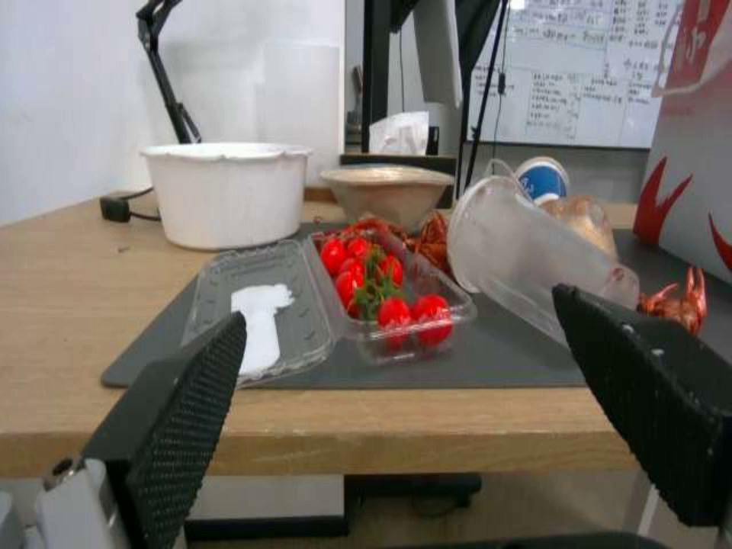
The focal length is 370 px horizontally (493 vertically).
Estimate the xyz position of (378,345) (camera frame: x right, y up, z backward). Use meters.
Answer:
(0.006, -0.031, -0.241)

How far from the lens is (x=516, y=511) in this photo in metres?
1.118

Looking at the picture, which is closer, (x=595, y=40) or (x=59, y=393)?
(x=59, y=393)

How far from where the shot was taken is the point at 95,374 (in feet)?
0.749

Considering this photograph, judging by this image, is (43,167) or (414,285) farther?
(43,167)

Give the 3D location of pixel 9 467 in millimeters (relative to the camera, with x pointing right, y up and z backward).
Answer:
(-183, -70, -185)

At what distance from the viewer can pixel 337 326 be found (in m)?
0.231

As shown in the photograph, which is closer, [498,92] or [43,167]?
[43,167]

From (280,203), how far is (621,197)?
338.8 cm

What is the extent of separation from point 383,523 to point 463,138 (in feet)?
6.453

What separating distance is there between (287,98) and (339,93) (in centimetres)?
10.4

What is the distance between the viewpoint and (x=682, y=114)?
0.465 metres

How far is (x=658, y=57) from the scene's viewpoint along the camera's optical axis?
2502mm

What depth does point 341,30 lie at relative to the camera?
726mm

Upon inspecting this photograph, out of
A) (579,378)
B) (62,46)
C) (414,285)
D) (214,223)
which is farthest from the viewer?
(62,46)

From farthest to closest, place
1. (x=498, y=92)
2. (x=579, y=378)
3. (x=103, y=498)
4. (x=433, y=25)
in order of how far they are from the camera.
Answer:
(x=498, y=92), (x=433, y=25), (x=579, y=378), (x=103, y=498)

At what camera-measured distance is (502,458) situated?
202 mm

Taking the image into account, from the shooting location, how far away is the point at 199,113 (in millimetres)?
750

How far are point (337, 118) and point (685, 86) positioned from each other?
1.765 ft

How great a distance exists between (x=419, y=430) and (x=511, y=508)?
1.113m

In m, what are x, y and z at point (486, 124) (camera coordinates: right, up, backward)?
(0.799, 0.803, -2.510)

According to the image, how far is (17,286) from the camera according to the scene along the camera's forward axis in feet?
1.120

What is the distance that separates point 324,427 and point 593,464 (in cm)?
14.9
